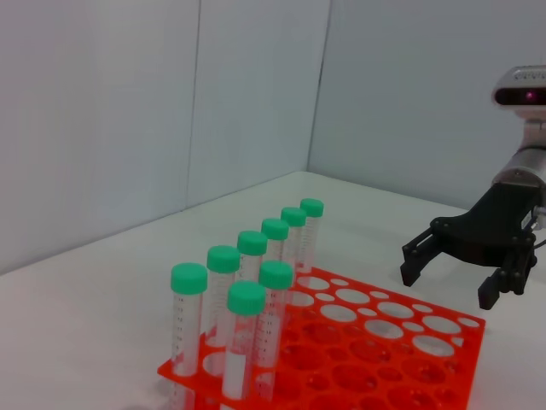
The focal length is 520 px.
Does the camera see the spot at (490, 376) from a shorter distance than the spot at (196, 234)? (yes/no) Answer: yes
Which has the larger depth value, the spot at (361, 259) or the spot at (504, 26)? Answer: the spot at (504, 26)
Out of the spot at (500, 197) and the spot at (446, 116), which one is the farther away? Answer: the spot at (446, 116)
Tell me how far into the scene the spot at (270, 216) sits, measured from the camera. In centimetres, please. Answer: 74.9 cm
how far is it the spot at (270, 216) to the spot at (490, 376)
In centimetres, please. Answer: 38.3 cm
